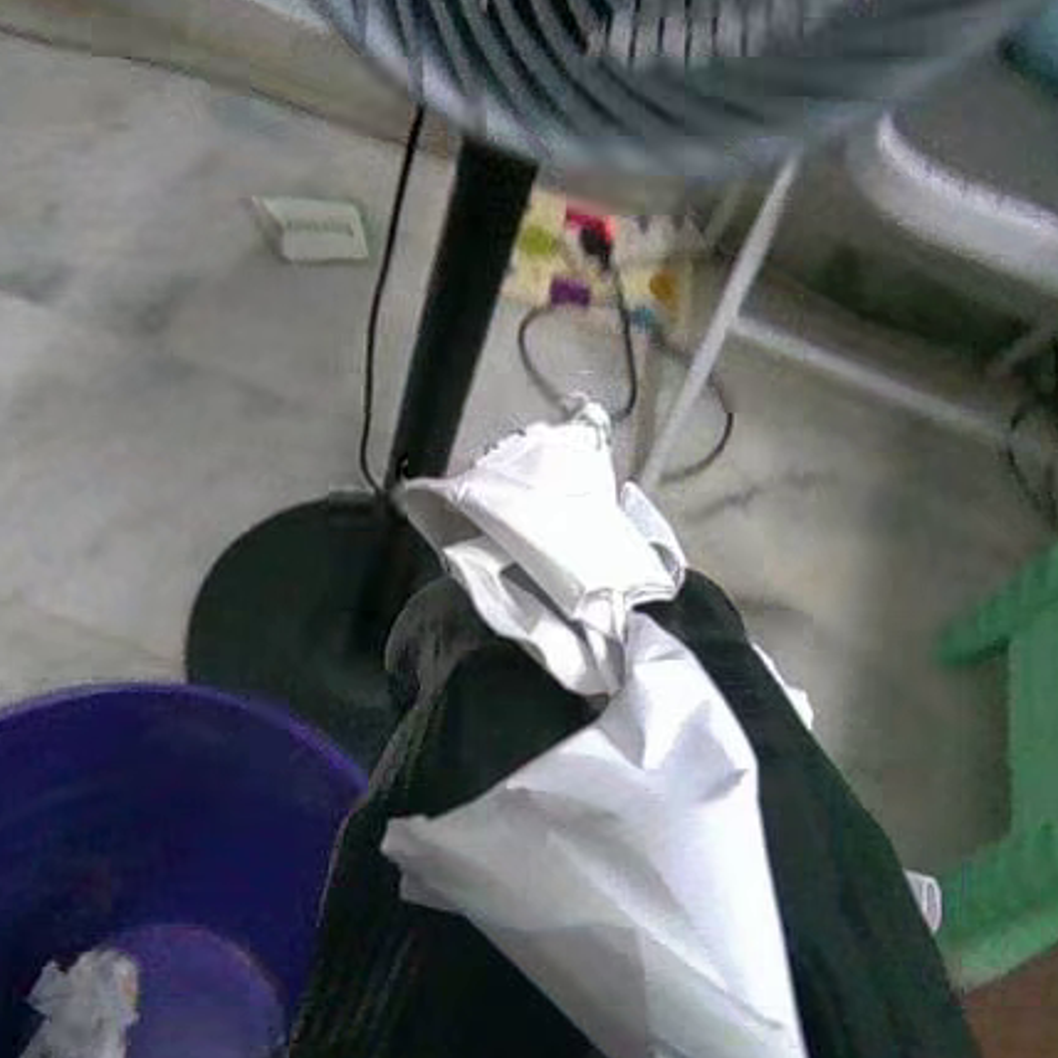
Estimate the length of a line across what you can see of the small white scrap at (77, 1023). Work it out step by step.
Actual size ≈ 5.0 cm
Endpoints: (42, 1017), (127, 1032)
Apparent size = √((127 − 42)² + (1032 − 1017)²) = 86 px
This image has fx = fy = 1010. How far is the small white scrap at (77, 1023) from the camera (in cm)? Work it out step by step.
Distance from the camera = focal length × actual size ÷ apparent size = 1010 × 5.0 ÷ 86 = 58.7 cm
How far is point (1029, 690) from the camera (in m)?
0.825
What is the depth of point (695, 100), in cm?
29.6
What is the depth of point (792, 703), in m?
0.068
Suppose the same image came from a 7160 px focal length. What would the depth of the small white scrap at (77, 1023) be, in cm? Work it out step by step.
Distance from the camera = focal length × actual size ÷ apparent size = 7160 × 5.0 ÷ 86 = 416.3 cm
